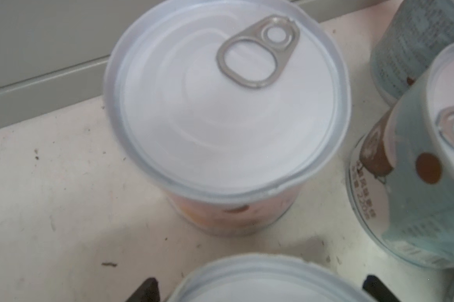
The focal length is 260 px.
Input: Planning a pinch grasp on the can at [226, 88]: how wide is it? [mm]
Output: 73mm
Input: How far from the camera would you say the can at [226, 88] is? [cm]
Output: 8.2cm
